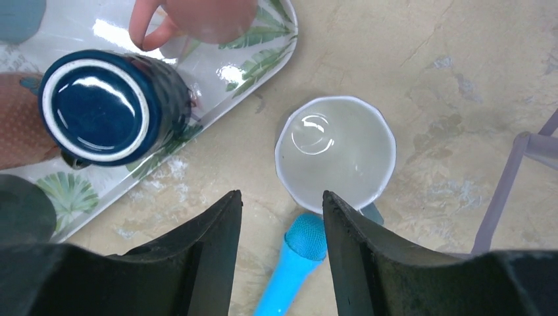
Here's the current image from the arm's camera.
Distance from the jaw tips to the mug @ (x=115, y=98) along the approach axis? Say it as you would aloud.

eighty-two millimetres

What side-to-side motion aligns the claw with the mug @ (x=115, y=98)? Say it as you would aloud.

left: one hundred fourteen millimetres

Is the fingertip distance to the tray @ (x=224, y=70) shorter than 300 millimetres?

yes

